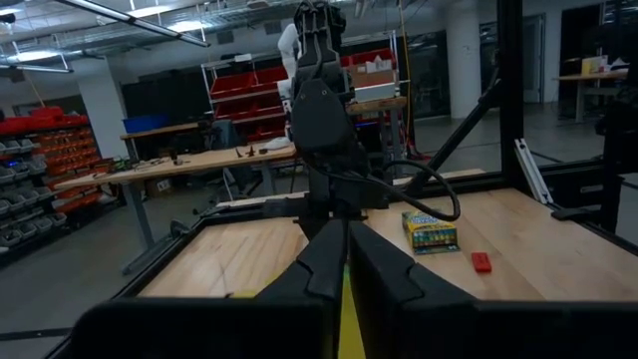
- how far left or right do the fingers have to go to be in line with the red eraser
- right 8.5 inches
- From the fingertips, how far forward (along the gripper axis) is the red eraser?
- about 11.4 inches
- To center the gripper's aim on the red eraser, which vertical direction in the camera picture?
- down
